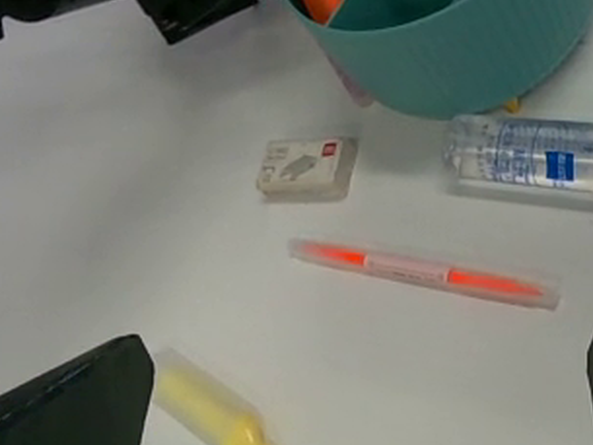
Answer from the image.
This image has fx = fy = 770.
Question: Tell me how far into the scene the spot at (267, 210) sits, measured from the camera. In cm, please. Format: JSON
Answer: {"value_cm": 45.0}

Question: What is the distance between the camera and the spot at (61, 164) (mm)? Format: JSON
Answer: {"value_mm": 578}

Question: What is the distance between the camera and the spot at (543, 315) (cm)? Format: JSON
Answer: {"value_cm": 33.4}

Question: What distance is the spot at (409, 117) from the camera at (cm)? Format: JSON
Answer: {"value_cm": 42.4}

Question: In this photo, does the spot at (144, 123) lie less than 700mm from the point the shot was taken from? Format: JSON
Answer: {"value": true}

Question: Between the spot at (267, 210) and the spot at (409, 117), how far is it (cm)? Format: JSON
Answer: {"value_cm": 9.8}

